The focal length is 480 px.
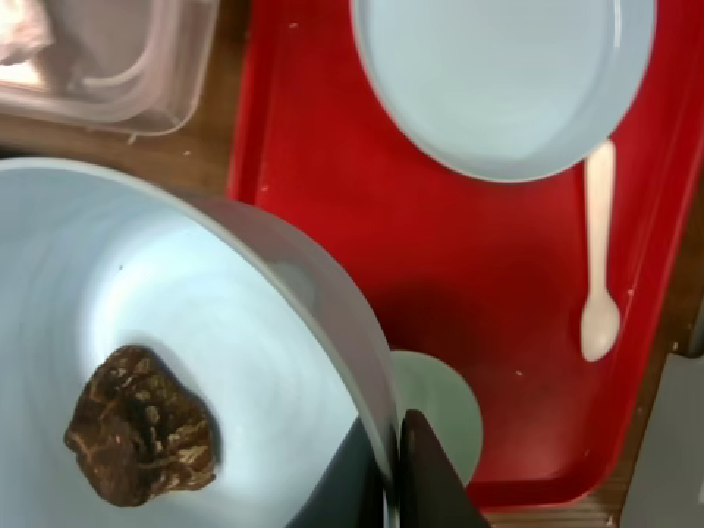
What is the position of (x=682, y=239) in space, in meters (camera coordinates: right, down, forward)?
(0.246, -0.018, 0.330)

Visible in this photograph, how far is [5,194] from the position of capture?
99mm

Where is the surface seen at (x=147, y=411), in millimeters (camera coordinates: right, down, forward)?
(-52, 38, 127)

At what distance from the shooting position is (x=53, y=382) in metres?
0.129

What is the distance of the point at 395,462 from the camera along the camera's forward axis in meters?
0.076

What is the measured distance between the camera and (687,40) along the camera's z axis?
295mm

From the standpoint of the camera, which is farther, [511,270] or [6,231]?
[511,270]

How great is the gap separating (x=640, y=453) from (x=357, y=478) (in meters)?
0.405

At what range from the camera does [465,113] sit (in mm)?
272

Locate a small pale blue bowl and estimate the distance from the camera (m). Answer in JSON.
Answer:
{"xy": [87, 279], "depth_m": 0.126}

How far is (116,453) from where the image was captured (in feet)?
0.405

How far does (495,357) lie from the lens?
312mm

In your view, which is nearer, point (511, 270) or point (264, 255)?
point (264, 255)

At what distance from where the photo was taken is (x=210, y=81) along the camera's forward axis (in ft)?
0.802

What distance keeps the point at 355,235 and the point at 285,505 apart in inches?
6.69

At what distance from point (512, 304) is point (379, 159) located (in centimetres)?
13.0

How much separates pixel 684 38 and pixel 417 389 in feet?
0.947
